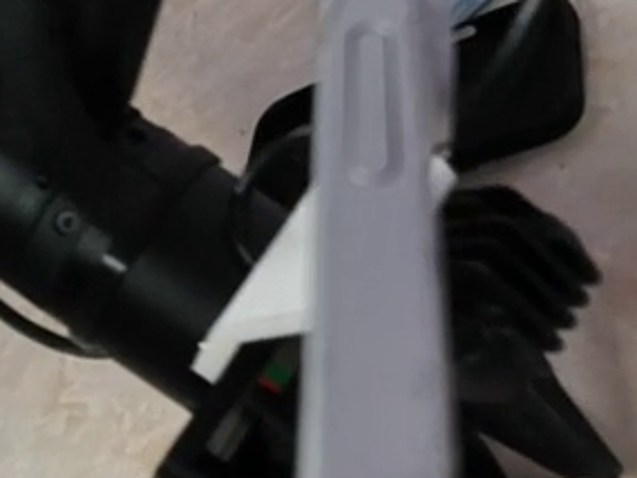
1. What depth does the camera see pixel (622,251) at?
about 35.2 centimetres
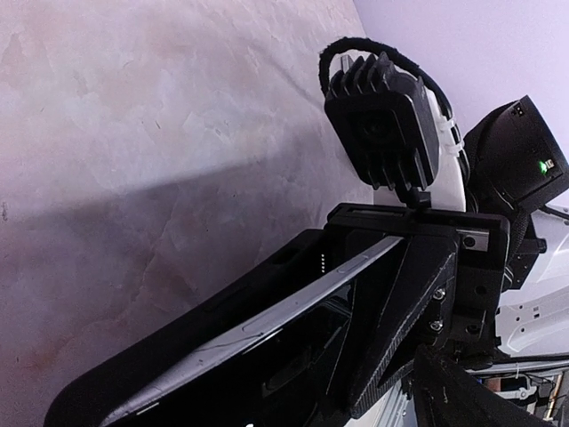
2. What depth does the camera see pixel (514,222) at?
about 16.7 centimetres
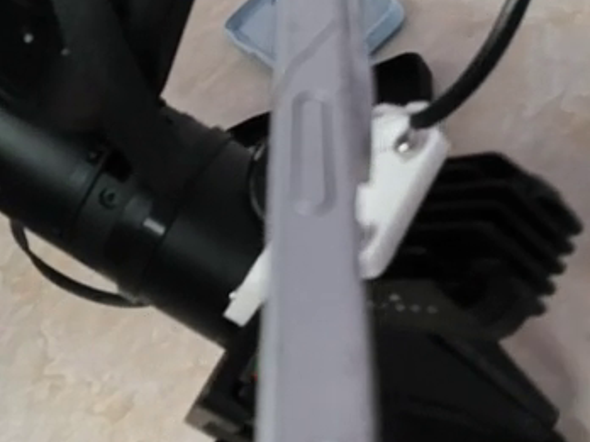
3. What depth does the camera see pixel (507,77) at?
about 41.0 centimetres
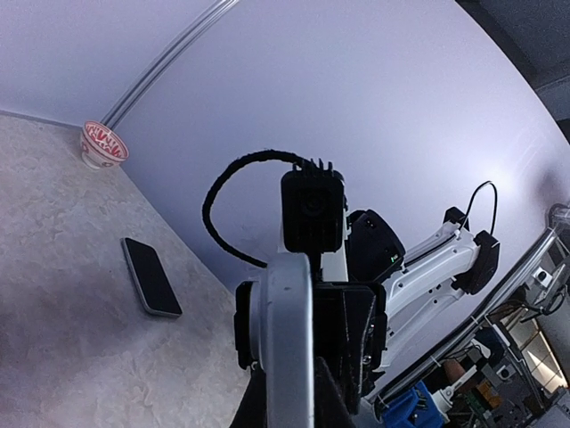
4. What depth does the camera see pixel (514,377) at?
about 64.9 centimetres
